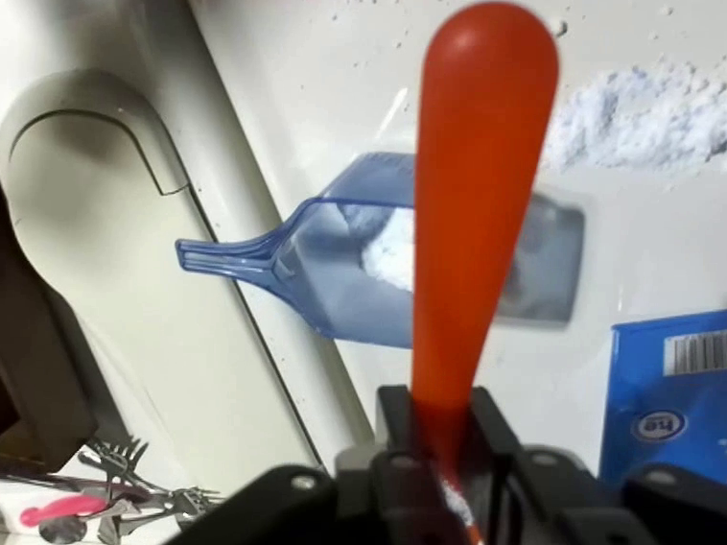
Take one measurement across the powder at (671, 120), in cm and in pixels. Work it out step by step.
Real size ≈ 4.1 cm
Opposite edges: (671, 171), (673, 64)
Size in pixels = √((673 - 671)² + (171 - 64)²) = 107 px
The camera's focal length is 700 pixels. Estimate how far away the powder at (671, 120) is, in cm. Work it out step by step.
Distance = focal length × real size / size in pixels = 700 × 4.1 / 107 = 26.8 cm
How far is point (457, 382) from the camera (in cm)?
14.6
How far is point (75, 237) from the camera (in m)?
0.407
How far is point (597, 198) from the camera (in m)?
0.297
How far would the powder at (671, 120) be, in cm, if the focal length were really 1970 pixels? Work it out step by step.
Distance = focal length × real size / size in pixels = 1970 × 4.1 / 107 = 75.5 cm
